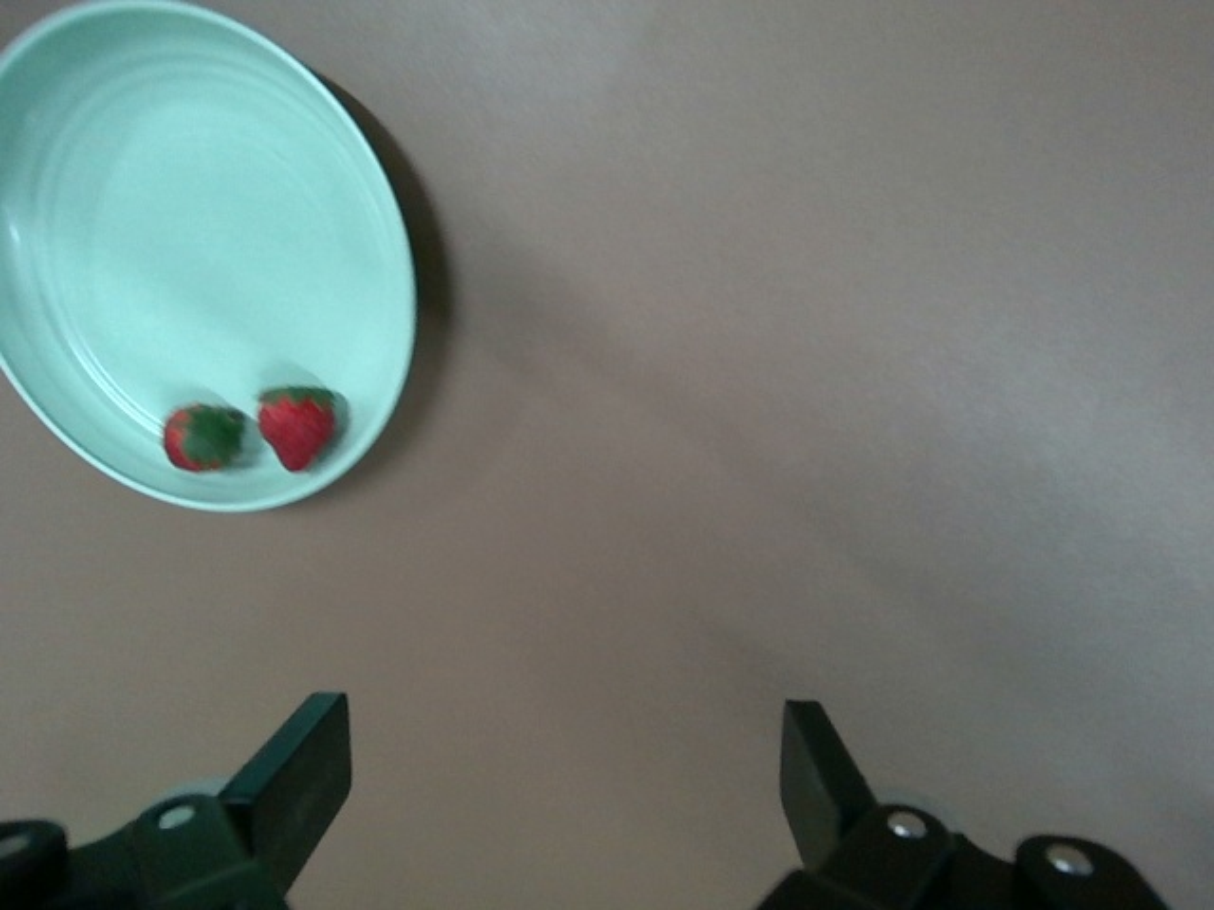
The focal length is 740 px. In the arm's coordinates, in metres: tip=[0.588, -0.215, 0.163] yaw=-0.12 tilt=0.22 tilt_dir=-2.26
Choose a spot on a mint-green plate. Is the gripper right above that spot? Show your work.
Mint-green plate: at (203, 245)
Spot straight below the gripper: (634, 501)
Offset right in the image ~ -0.184 m
Offset up in the image ~ 0.112 m
Image right, in the arm's axes = (cos(yaw), sin(yaw)) = (cos(-0.12), sin(-0.12)) = (0.993, -0.120)
Image up, in the arm's axes = (-sin(yaw), cos(yaw)) = (0.120, 0.993)
Move = offset right * image right + offset up * image up = -0.184 * (0.993, -0.120) + 0.112 * (0.120, 0.993) = (-0.169, 0.133) m
Target = tip + move = (0.588, -0.215) + (-0.169, 0.133) = (0.419, -0.082) m
Length of the move = sqrt((-0.169)**2 + 0.133**2) = 0.215 m
Lined up (within 0.02 m)? 0.215 >= 0.02, so no
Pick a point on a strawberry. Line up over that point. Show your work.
Strawberry: at (296, 416)
Spot straight below the gripper: (634, 501)
Offset right in the image ~ -0.139 m
Offset up in the image ~ 0.043 m
Image right, in the arm's axes = (cos(yaw), sin(yaw)) = (cos(-0.12), sin(-0.12)) = (0.993, -0.120)
Image up, in the arm's axes = (-sin(yaw), cos(yaw)) = (0.120, 0.993)
Move = offset right * image right + offset up * image up = -0.139 * (0.993, -0.120) + 0.043 * (0.120, 0.993) = (-0.133, 0.059) m
Target = tip + move = (0.588, -0.215) + (-0.133, 0.059) = (0.455, -0.156) m
Length of the move = sqrt((-0.133)**2 + 0.059**2) = 0.145 m
Lined up already (within 0.02 m)? 0.145 >= 0.02, so no
